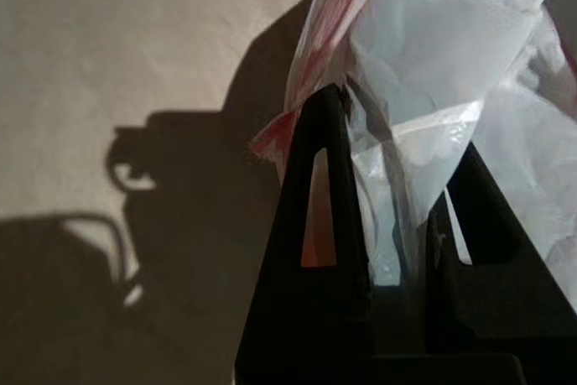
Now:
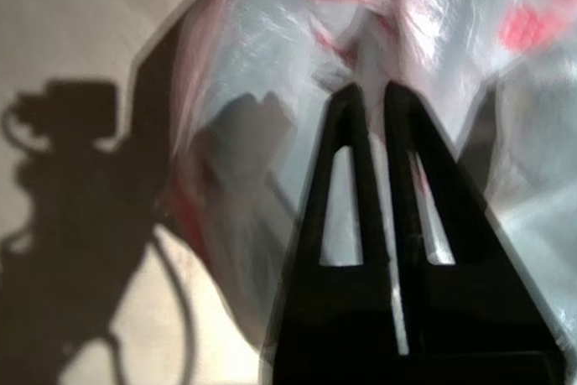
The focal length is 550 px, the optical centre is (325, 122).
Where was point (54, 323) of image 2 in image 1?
[102, 345]
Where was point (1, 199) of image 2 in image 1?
[64, 187]
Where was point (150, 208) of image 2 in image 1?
[230, 219]
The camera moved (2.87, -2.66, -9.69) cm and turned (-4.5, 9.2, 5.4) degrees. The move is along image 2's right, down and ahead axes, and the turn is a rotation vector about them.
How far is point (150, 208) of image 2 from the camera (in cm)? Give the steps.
Match in image 1: (230, 219)
Lens distortion: small
With the camera's turn undone = (230, 219) rotated by (4.5, -9.2, -5.4) degrees = (145, 191)
Shift in y = 191 - 208 = -17 px
Pixels from centre = 191 - 122 = 69 px
Depth = (focal length * move down - pixels from centre * move ahead) / shift = (550 * (-2.66) - 69 * (-9.69)) / (-17) = (-1463 - (-668.61)) / (-17) = -794.39 / (-17) = 46.7 cm
